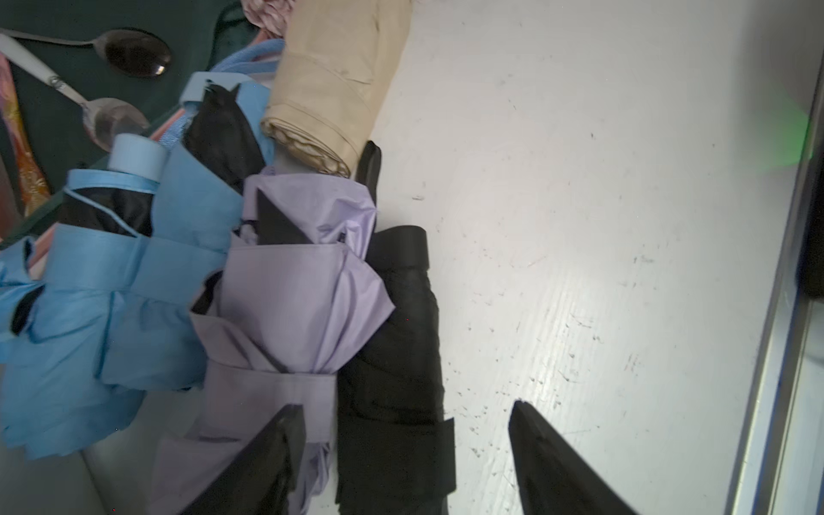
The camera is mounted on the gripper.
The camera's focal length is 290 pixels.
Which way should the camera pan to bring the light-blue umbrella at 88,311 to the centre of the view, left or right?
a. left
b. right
a

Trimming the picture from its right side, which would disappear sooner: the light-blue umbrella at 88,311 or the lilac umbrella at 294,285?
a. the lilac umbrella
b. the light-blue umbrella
a

